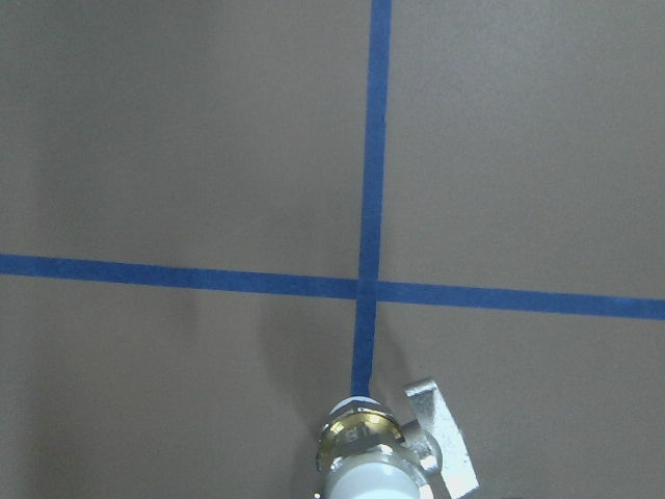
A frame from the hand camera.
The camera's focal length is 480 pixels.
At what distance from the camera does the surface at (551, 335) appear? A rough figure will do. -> That's 10 in.
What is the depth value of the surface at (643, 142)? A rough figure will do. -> Depth: 10 in.
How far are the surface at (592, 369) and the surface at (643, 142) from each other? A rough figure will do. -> ~5 in
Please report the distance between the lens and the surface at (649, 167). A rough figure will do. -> The camera is 10 in from the surface at (649, 167).
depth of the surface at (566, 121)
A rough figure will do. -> That's 10 in.
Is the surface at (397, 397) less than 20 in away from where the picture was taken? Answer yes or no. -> Yes.
